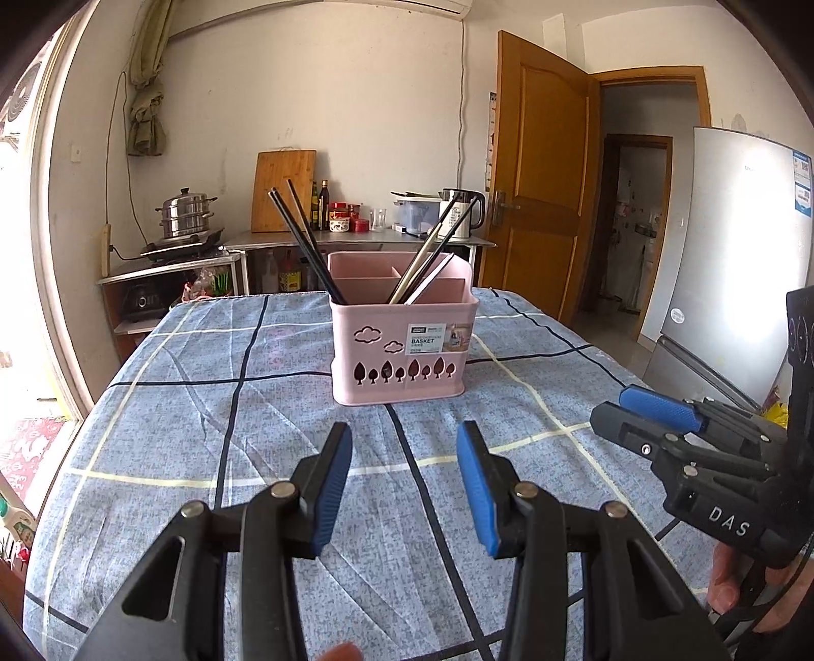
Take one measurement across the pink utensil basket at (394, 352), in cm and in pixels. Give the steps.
Real size ≈ 13.9 cm
Edge pixels: (333, 329), (473, 324)
Size in the image = √((473 − 333)² + (329 − 324)²) = 140 px
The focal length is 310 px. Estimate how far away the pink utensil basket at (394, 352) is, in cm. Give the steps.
Depth = focal length × real size ÷ size in the image = 310 × 13.9 ÷ 140 = 30.8 cm
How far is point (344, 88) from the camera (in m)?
1.212
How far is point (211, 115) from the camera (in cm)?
105.5
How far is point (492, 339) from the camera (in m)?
0.474
